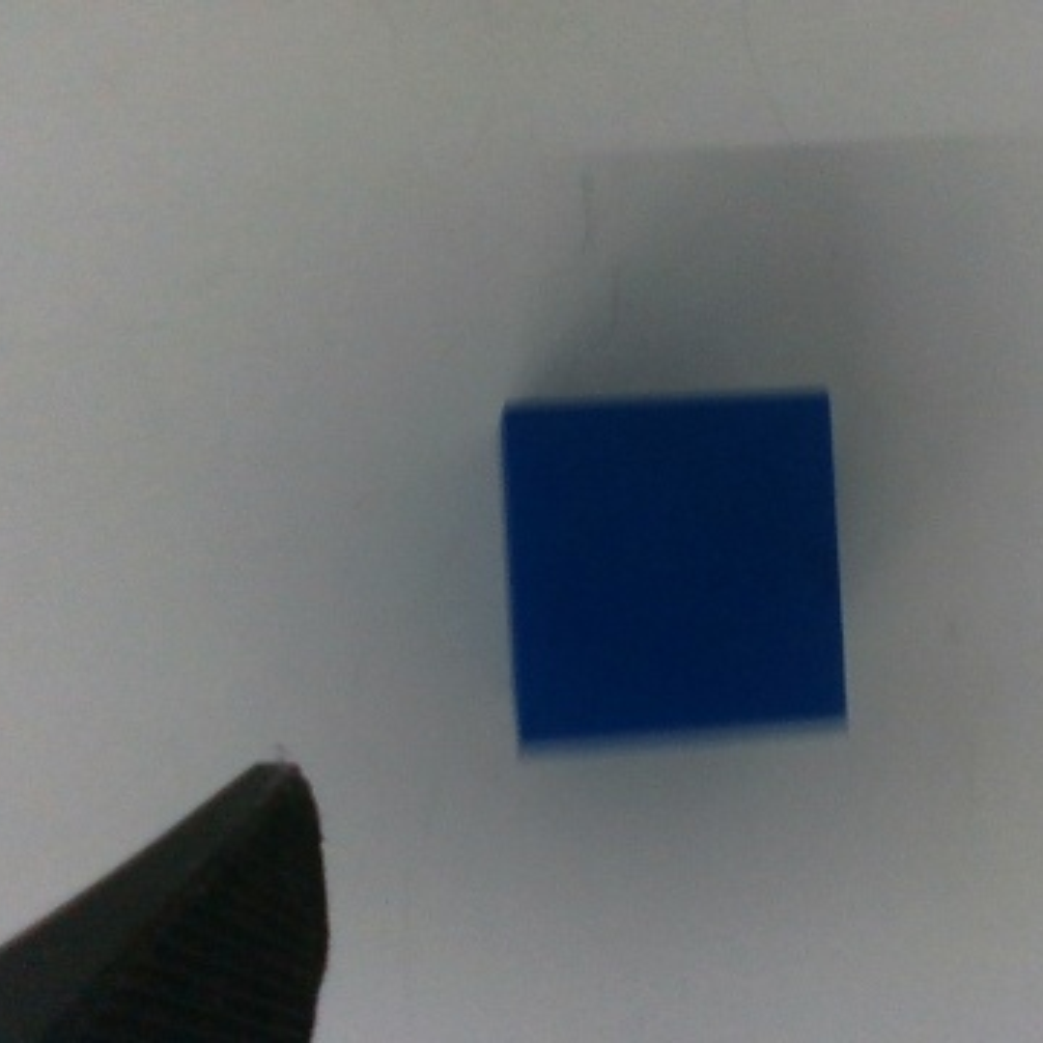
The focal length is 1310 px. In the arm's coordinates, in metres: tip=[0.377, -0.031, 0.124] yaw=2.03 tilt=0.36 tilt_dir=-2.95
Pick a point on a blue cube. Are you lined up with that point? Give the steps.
Blue cube: at (673, 569)
Going straight down, the gripper lands at: (630, 708)
Offset right in the picture ≈ 0.006 m
Offset up in the picture ≈ 0.023 m
Picture right, in the arm's axes = (cos(yaw), sin(yaw)) = (cos(2.03), sin(2.03)) = (-0.443, 0.896)
Picture up, in the arm's axes = (-sin(yaw), cos(yaw)) = (-0.896, -0.443)
Move = offset right * picture right + offset up * picture up = 0.006 * (-0.443, 0.896) + 0.023 * (-0.896, -0.443) = (-0.023, -0.005) m
Goal = tip + move = (0.377, -0.031) + (-0.023, -0.005) = (0.354, -0.036) m
Length of the move = sqrt((-0.023)^2 + (-0.005)^2) = 0.024 m
Lined up (within 0.02 m)? 0.024 >= 0.02, so no
